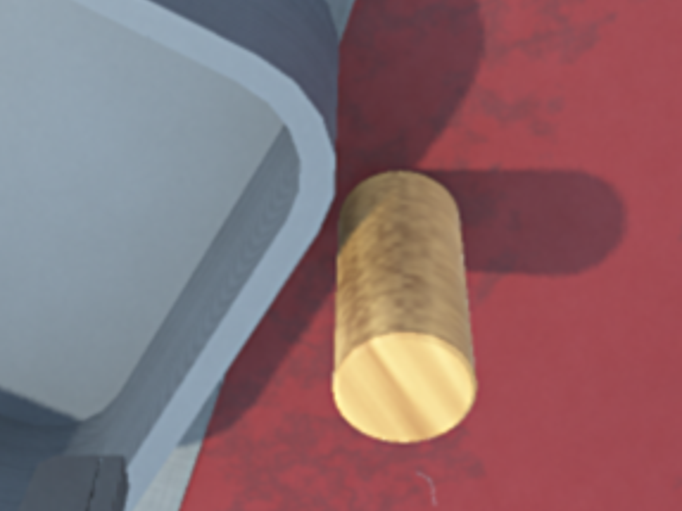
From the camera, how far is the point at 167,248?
1.196 feet

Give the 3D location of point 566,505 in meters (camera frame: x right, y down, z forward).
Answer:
(0.071, 0.078, 0.424)

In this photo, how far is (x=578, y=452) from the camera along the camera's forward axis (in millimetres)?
411

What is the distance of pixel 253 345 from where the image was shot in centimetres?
38.9

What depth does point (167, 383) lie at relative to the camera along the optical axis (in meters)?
0.337

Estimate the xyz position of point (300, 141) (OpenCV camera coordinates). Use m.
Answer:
(-0.008, -0.024, 0.283)

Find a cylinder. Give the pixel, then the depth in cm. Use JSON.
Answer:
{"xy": [402, 310], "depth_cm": 30.5}

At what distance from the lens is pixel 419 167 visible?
0.354 m

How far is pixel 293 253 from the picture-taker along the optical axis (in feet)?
0.983

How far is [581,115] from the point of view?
34.5cm

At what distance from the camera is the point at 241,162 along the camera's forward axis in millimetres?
349
